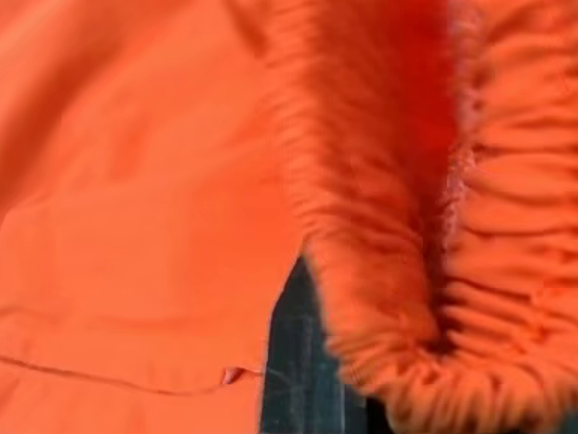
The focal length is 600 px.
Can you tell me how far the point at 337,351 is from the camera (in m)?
0.060

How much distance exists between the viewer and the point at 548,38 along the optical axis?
5.9 cm

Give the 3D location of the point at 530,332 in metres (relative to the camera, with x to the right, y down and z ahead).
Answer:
(0.024, 0.011, 0.058)

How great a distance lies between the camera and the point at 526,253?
0.059 m

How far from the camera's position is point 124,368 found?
0.462 ft

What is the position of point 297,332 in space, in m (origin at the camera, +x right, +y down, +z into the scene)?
(0.001, 0.012, 0.063)

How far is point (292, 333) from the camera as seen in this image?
0.207ft

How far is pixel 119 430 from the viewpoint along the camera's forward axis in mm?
136

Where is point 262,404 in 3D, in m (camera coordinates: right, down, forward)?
(-0.002, 0.018, 0.060)

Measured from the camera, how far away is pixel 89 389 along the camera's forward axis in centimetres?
14.4

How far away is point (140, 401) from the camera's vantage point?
5.36 inches

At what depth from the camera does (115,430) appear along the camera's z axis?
13.6cm
